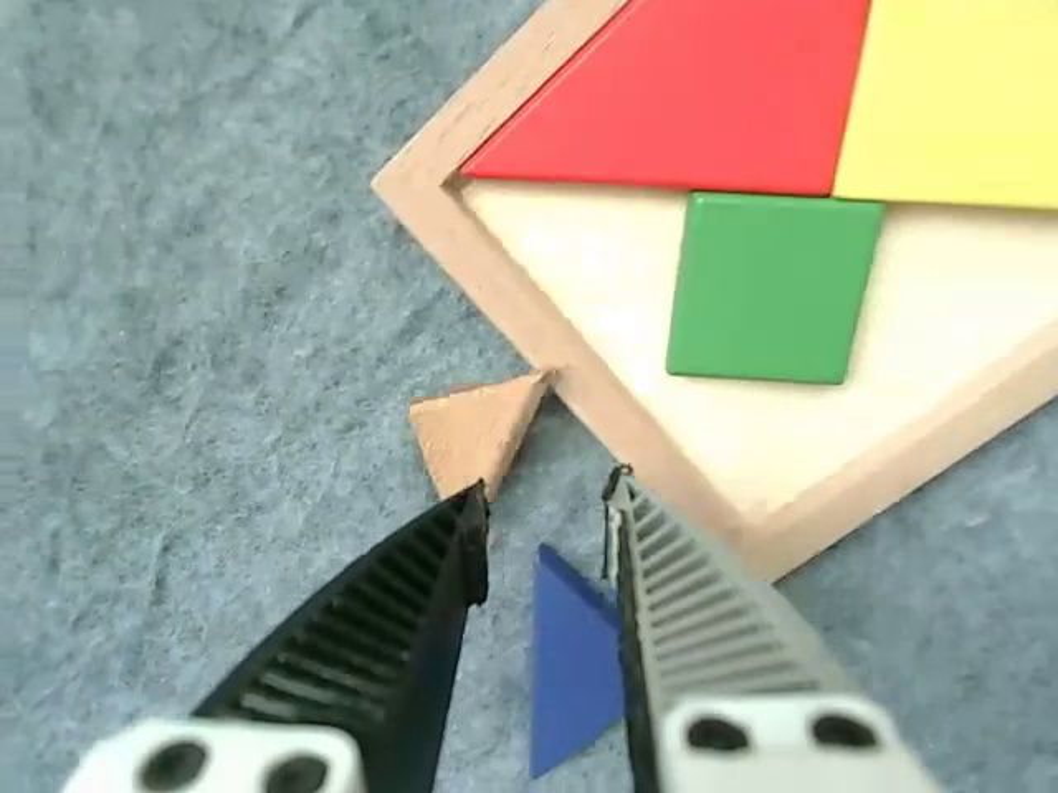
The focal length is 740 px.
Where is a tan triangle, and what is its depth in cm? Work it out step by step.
Position in the image: (471, 428)
Opposite edges: (476, 387), (497, 486)
Apparent size = √((497 - 476)² + (486 - 387)²) = 101 px
True size ≈ 2.1 cm
Depth = focal length · true size / apparent size = 740 · 2.1 / 101 = 15.4 cm
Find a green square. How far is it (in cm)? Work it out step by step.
Position in the image: (772, 265)
Opposite edges: (678, 279), (862, 297)
Apparent size = √((862 - 678)² + (297 - 279)²) = 185 px
True size ≈ 3.4 cm
Depth = focal length · true size / apparent size = 740 · 3.4 / 185 = 13.6 cm
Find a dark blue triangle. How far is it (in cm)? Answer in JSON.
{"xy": [579, 686], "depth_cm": 18.2}
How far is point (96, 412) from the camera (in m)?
0.170
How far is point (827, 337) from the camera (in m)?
0.144
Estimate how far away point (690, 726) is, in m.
0.076
